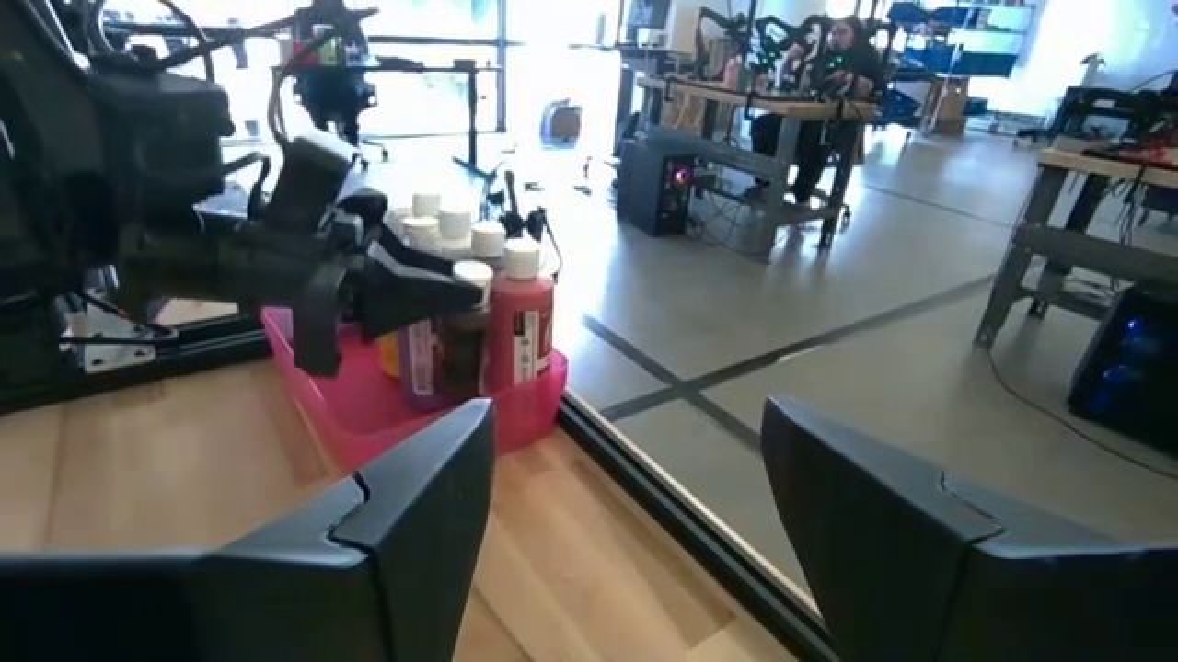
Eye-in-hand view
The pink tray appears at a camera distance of fifty-two centimetres.
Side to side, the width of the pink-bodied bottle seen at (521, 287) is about five centimetres.
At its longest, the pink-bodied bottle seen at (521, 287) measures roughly eleven centimetres.
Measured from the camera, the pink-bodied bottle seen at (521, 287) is forty-four centimetres away.
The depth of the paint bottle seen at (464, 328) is forty-nine centimetres.
